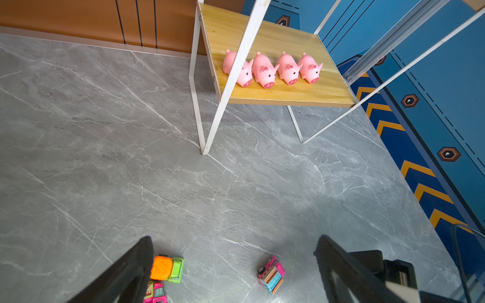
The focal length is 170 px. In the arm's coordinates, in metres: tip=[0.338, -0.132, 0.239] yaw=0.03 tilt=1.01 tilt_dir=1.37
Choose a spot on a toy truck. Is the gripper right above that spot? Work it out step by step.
Toy truck: at (271, 272)
Going straight down, the gripper lands at: (187, 248)
Offset right in the picture ≈ 0.136 m
Offset up in the picture ≈ -0.033 m
Picture right, in the arm's axes = (cos(yaw), sin(yaw)) = (cos(0.03), sin(0.03)) = (1.000, 0.030)
Picture up, in the arm's axes = (-sin(yaw), cos(yaw)) = (-0.030, 1.000)
Move = offset right × picture right + offset up × picture up = 0.136 × (1.000, 0.030) + (-0.033) × (-0.030, 1.000) = (0.137, -0.029) m
Goal = tip + move = (0.338, -0.132) + (0.137, -0.029) = (0.475, -0.161) m
Distance to move = √(0.137² + (-0.029)²) = 0.140 m
Lined up (within 0.02 m)? 0.140 ≥ 0.02, so no
